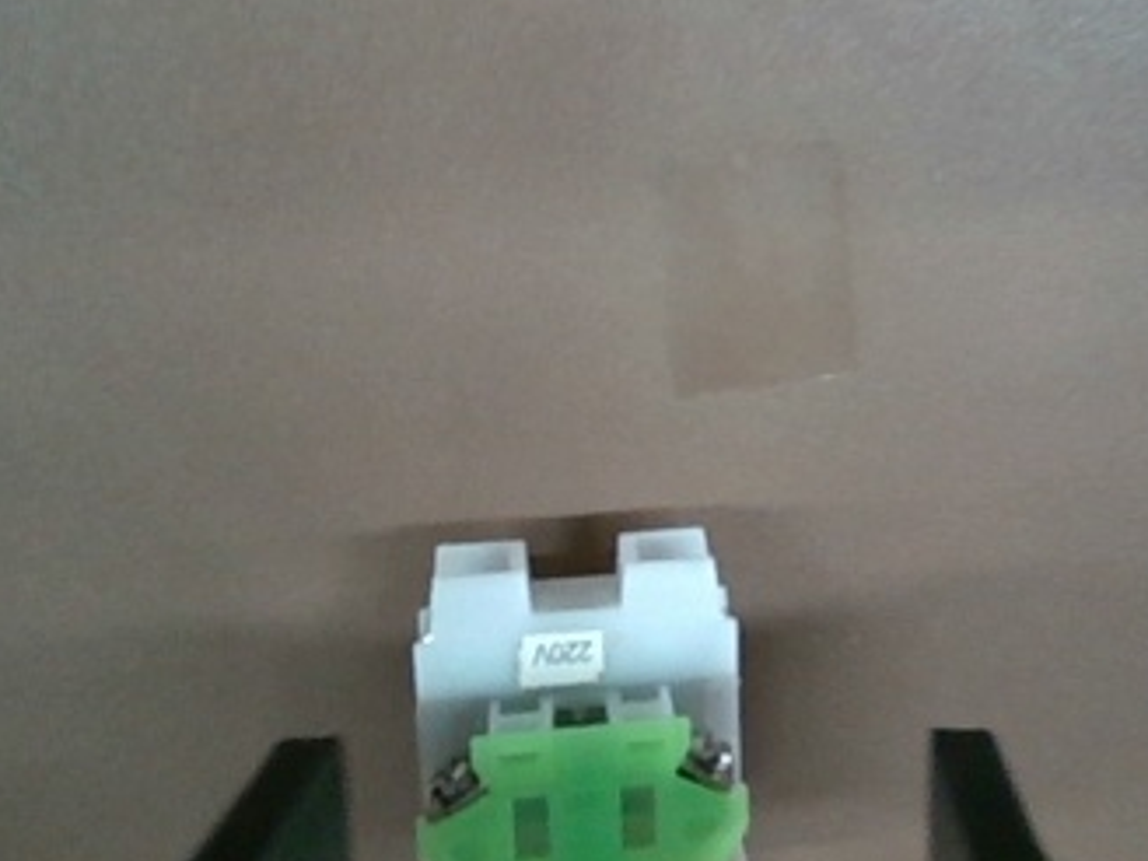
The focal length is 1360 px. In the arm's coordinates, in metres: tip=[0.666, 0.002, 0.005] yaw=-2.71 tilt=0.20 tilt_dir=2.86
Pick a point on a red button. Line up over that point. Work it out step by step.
Red button: at (582, 810)
Where the gripper would land: (643, 794)
Error right in the image: about -0.008 m
Error up in the image: about 0.005 m
Image right, in the arm's axes = (cos(yaw), sin(yaw)) = (cos(-2.71), sin(-2.71)) = (-0.908, -0.418)
Image up, in the arm's axes = (-sin(yaw), cos(yaw)) = (0.418, -0.908)
Move = error right * image right + error up * image up = -0.008 * (-0.908, -0.418) + 0.005 * (0.418, -0.908) = (0.009, -0.001) m
Target = tip + move = (0.666, 0.002) + (0.009, -0.001) = (0.675, 0.001) m
Length of the move = sqrt(0.009^2 + (-0.001)^2) = 0.009 m
Already lined up (within 0.02 m)? 0.009 < 0.02, so yes
